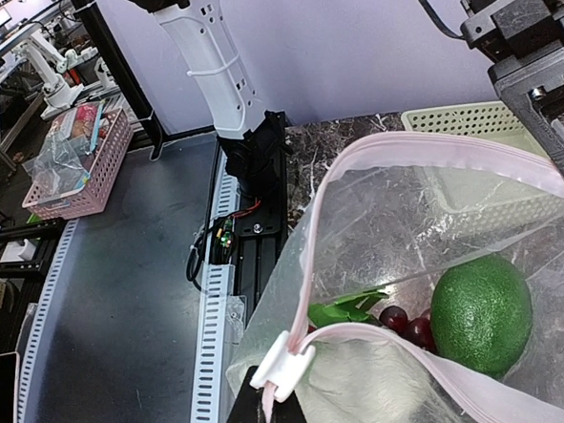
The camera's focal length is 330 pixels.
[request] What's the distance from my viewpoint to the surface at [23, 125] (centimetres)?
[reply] 274.4 centimetres.
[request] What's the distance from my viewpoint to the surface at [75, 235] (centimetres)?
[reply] 59.4 centimetres.
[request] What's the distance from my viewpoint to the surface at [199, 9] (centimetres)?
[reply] 29.8 centimetres.
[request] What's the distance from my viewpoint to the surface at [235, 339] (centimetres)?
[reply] 40.8 centimetres.
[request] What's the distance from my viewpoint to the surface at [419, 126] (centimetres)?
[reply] 50.8 centimetres.
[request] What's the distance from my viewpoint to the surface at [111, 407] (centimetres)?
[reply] 36.8 centimetres.
